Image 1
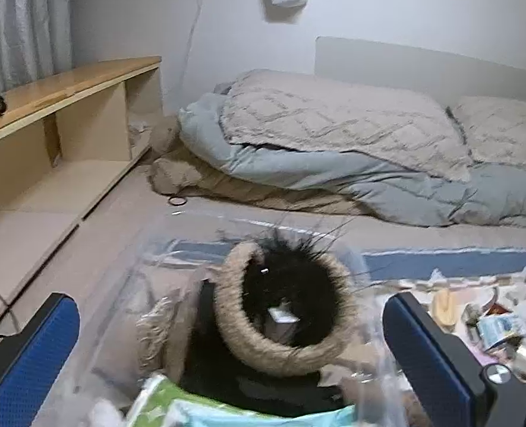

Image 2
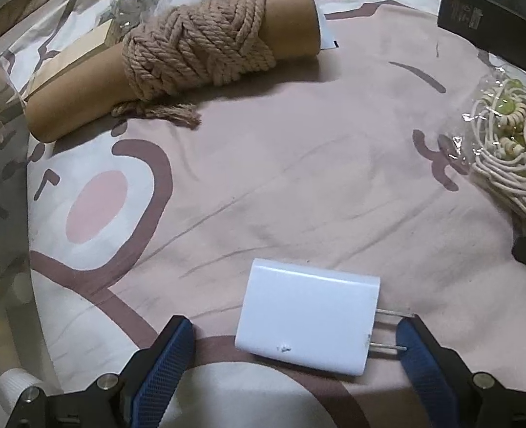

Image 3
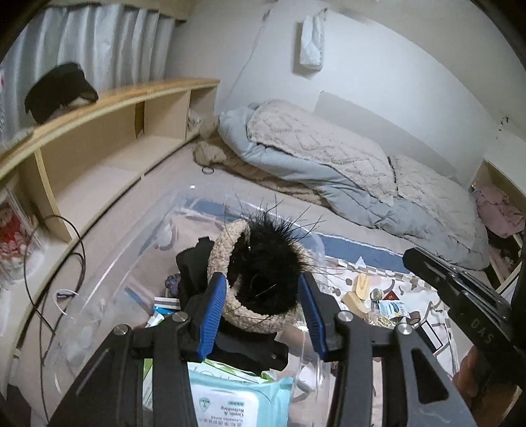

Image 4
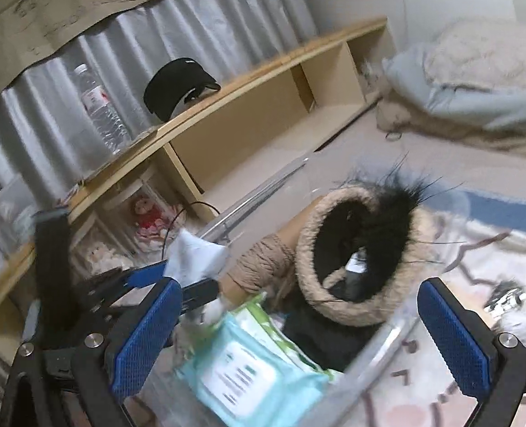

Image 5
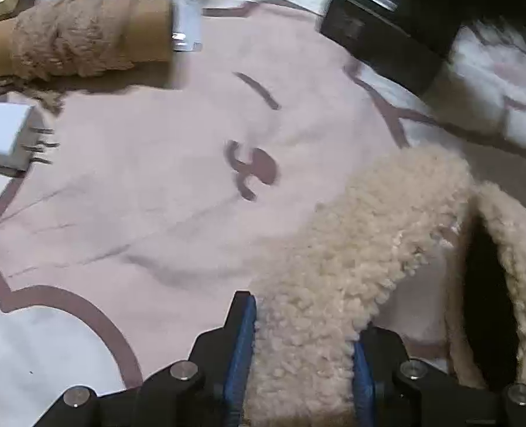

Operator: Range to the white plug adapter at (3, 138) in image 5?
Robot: 16.5 centimeters
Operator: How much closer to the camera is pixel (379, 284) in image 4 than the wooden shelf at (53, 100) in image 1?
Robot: 36.0 centimeters
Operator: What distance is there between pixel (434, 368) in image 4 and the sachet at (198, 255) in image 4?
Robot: 32.3 centimeters
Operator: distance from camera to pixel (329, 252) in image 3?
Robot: 58.0 centimeters
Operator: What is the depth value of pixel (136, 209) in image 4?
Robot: 70.2 centimeters
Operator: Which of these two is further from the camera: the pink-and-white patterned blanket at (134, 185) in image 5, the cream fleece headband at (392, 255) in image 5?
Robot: the pink-and-white patterned blanket
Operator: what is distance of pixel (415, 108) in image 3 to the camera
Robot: 85.0 centimeters
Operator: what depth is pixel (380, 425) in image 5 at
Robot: 6.5 centimeters
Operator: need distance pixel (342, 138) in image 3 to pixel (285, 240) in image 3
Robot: 69.8 centimeters
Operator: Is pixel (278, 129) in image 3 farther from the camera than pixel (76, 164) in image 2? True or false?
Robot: true
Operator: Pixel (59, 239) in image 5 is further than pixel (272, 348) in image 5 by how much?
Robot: 7.5 centimeters
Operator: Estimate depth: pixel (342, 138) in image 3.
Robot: 81.0 centimeters
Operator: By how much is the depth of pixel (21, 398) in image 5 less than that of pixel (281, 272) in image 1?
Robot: 26.5 centimeters
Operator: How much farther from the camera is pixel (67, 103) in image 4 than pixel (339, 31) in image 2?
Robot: 46.9 centimeters
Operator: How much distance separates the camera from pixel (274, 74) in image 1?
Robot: 109.2 centimeters
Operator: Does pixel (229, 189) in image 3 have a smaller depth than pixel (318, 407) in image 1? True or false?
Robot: false
